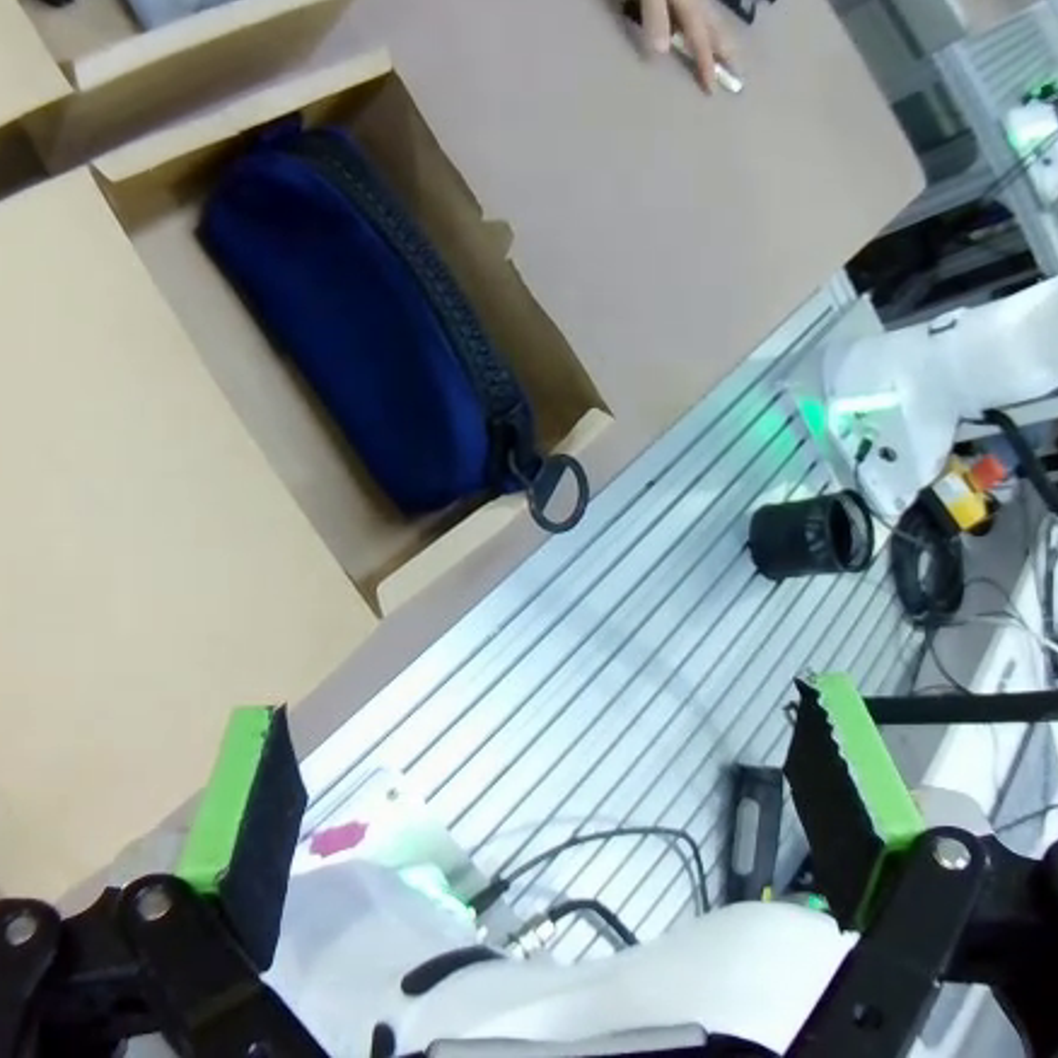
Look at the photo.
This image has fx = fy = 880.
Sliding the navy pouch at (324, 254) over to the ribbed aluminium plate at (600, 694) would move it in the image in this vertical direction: down.
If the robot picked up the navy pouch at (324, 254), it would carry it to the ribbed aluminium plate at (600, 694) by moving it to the right in the frame.
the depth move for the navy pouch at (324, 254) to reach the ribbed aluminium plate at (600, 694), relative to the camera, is farther
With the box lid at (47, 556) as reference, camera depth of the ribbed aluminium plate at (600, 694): farther.
